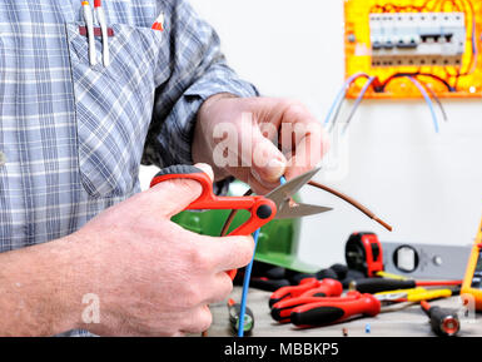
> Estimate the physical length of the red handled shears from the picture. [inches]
5.8 inches
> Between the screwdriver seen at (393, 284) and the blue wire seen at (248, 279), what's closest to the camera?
the blue wire
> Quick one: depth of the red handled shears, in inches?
31.0 inches
